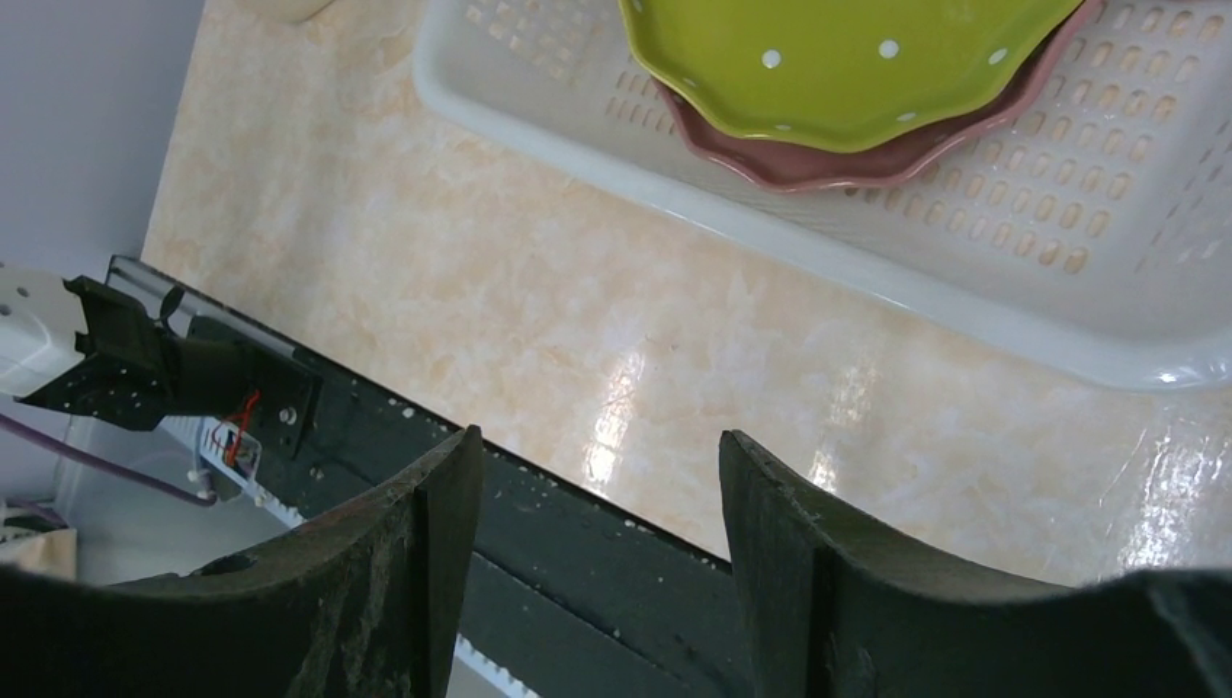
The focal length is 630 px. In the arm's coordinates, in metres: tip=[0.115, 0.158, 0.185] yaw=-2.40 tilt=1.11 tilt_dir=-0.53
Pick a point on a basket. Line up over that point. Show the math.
Basket: pixel (1045, 246)
Going straight down, the gripper lands at: (794, 445)
Offset right in the picture ~ 0.108 m
Offset up in the picture ~ 0.080 m
Picture right, in the arm's axes = (cos(yaw), sin(yaw)) = (cos(-2.40), sin(-2.40)) = (-0.737, -0.675)
Picture up, in the arm's axes = (-sin(yaw), cos(yaw)) = (0.675, -0.737)
Move = offset right * picture right + offset up * picture up = 0.108 * (-0.737, -0.675) + 0.080 * (0.675, -0.737) = (-0.026, -0.132) m
Target = tip + move = (0.115, 0.158) + (-0.026, -0.132) = (0.089, 0.026) m
Length of the move = sqrt((-0.026)**2 + (-0.132)**2) = 0.135 m
Already lined up (within 0.02 m)? 0.135 >= 0.02, so no
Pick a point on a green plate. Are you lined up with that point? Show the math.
Green plate: pixel (818, 73)
Going straight down, the gripper lands at: (794, 445)
Offset right in the picture ~ 0.031 m
Offset up in the picture ~ 0.155 m
Picture right, in the arm's axes = (cos(yaw), sin(yaw)) = (cos(-2.40), sin(-2.40)) = (-0.737, -0.675)
Picture up, in the arm's axes = (-sin(yaw), cos(yaw)) = (0.675, -0.737)
Move = offset right * picture right + offset up * picture up = 0.031 * (-0.737, -0.675) + 0.155 * (0.675, -0.737) = (0.082, -0.135) m
Target = tip + move = (0.115, 0.158) + (0.082, -0.135) = (0.197, 0.023) m
Length of the move = sqrt(0.082**2 + (-0.135)**2) = 0.158 m
Lined up (within 0.02 m)? 0.158 >= 0.02, so no
